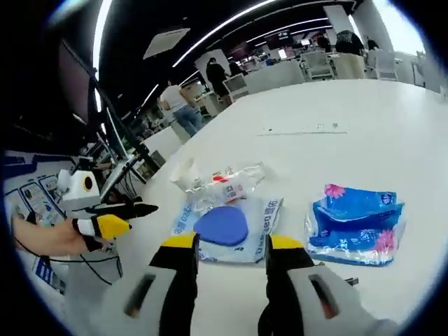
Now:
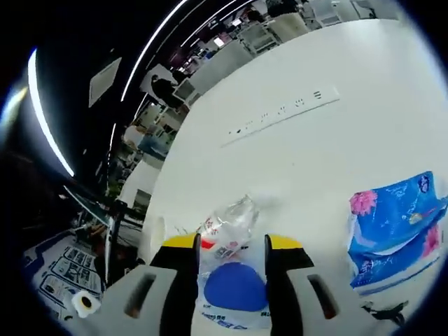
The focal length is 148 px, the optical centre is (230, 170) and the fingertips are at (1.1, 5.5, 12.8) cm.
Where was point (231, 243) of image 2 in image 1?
[238, 186]
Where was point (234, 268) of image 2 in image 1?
[229, 211]
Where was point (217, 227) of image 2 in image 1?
[234, 172]
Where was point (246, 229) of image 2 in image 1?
[251, 186]
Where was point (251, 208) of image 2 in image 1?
[261, 172]
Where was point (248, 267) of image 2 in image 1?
[241, 212]
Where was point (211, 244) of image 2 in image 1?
[225, 180]
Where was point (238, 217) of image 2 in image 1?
[250, 171]
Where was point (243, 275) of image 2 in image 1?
[235, 217]
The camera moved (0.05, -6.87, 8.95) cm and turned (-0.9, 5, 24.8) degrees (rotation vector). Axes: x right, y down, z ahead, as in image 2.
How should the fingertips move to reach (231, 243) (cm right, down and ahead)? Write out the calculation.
Match in image 1: (238, 186)
Lens distortion: too large to triangulate
Estimated depth ≈ 16.2 cm
Right of the camera ≈ 0.1 cm
Down from the camera ≈ 8.9 cm
Offset = (right, down, depth) - fingertips = (0.1, 8.9, 16.2) - (1.1, 5.5, 12.8) = (-1.0, 3.4, 3.4) cm
Between the fingers? no
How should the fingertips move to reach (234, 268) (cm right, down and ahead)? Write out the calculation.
Match in image 1: (229, 211)
Lens distortion: too large to triangulate
Estimated depth ≈ 17.1 cm
Right of the camera ≈ 0.5 cm
Down from the camera ≈ 13.5 cm
Offset = (right, down, depth) - fingertips = (0.5, 13.5, 17.1) - (1.1, 5.5, 12.8) = (-0.6, 8.0, 4.3) cm
Between the fingers? no
